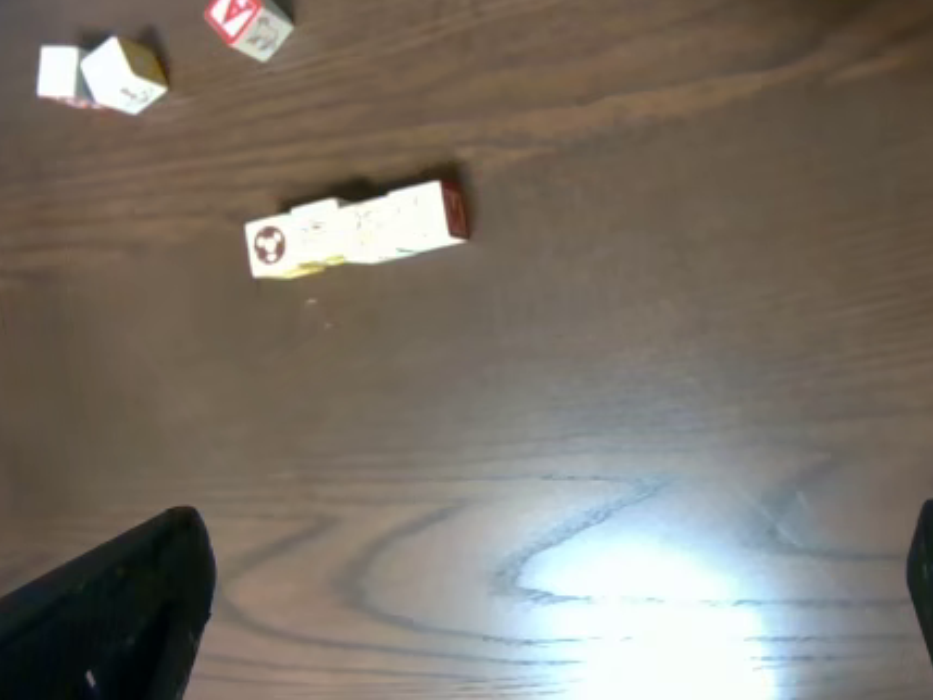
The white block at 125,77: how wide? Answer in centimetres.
Around 4.4 cm
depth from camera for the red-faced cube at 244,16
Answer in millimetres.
Around 392 mm
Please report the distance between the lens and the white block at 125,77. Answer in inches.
Around 16.3 in
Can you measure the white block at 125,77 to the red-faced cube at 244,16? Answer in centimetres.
Around 8.7 cm
